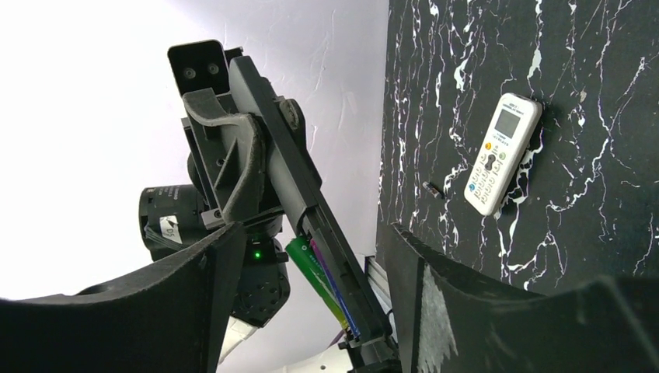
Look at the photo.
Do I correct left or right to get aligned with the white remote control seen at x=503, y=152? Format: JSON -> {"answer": "right"}
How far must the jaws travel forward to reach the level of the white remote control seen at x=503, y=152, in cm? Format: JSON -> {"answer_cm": 17.2}
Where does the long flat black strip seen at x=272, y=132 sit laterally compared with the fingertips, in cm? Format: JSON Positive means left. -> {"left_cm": 1.8}
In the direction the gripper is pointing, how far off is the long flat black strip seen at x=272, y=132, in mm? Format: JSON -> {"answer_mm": 35}
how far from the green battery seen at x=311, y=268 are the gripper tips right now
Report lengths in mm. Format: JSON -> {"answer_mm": 17}
